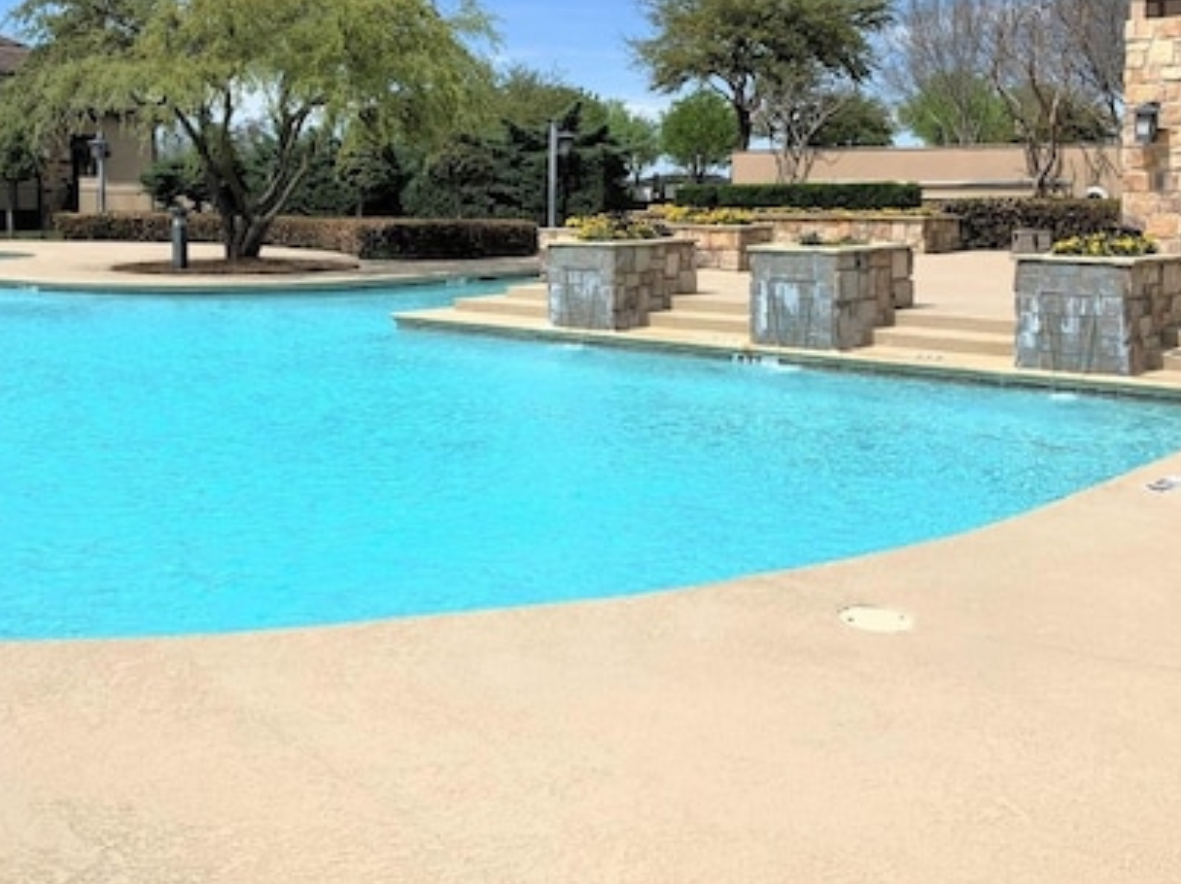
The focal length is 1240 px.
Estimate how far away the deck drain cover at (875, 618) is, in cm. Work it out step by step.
Edges: (838, 616), (913, 624)
Real size ≈ 23.9 cm
Size in the image = sqrt((913 - 838)^2 + (624 - 616)^2) = 75 px
Distance = focal length * real size / size in the image = 1240 * 23.9 / 75 = 395.1 cm
